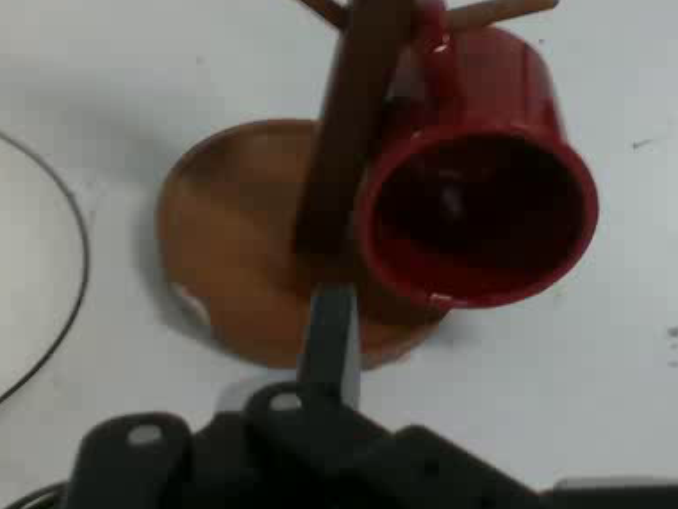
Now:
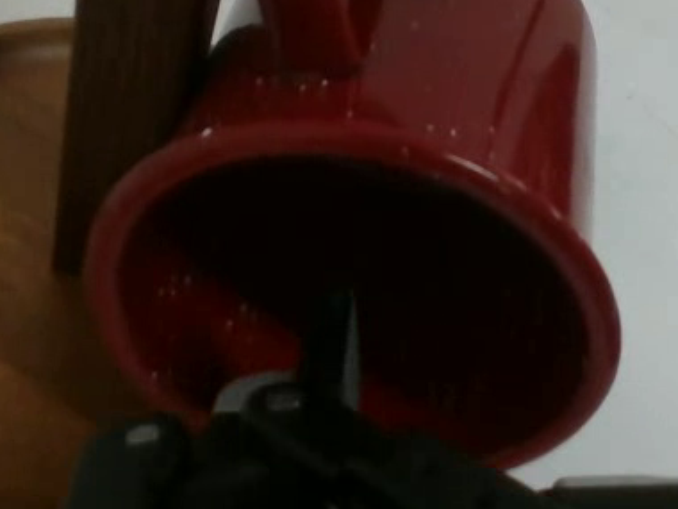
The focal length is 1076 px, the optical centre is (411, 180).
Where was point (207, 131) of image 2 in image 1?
[416, 133]
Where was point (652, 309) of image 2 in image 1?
[600, 233]
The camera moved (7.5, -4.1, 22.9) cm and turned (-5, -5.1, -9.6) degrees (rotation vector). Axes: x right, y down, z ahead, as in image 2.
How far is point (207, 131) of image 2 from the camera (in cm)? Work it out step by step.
Match in image 1: (416, 133)
Lens distortion: small
Without the rotation = (416, 133) rotated by (5, 5.1, 9.6) degrees = (528, 48)
Shift in x = 528 - 207 = 321 px
Pixels from centre = 528 - 411 = 117 px
Depth = (focal length * move right - pixels from centre * move ahead) / shift = (1076 * 7.5 - 117 * 22.9) / 321 = (8070 - 2679.3) / 321 = 5390.7 / 321 = 16.8 cm
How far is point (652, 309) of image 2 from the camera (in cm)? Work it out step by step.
Match in image 1: (600, 233)
Lens distortion: small
Without the rotation = (600, 233) rotated by (5, 5.1, 9.6) degrees = (696, 179)
Shift in y = 179 - 309 = -130 px
Pixels from centre = 179 - 180 = -1 px
Depth = (focal length * move down - pixels from centre * move ahead) / shift = (1076 * (-4.1) - (-1) * 22.9) / (-130) = (-4411.6 - (-22.9)) / (-130) = -4388.7 / (-130) = 33.8 cm
